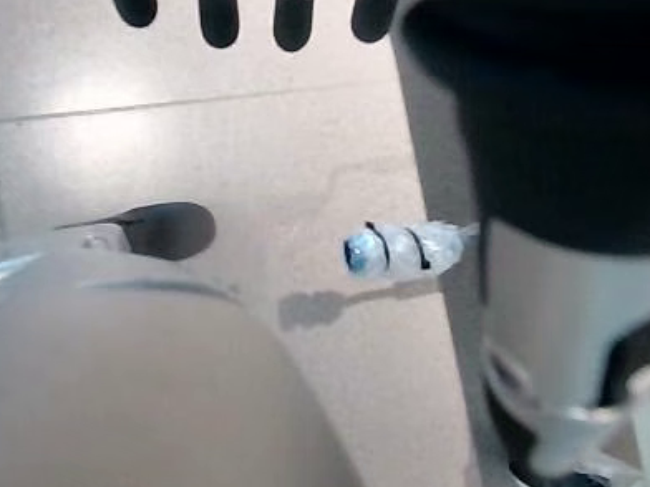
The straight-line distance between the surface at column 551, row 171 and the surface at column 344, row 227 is 59.6 centimeters.
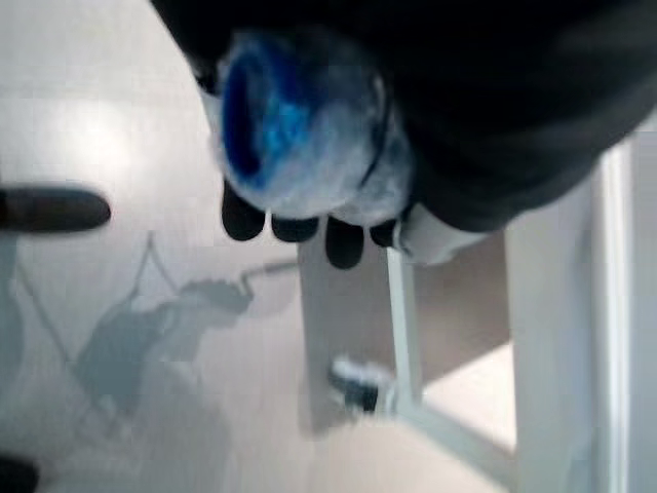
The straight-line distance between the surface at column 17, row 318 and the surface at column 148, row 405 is 21.1 centimeters.
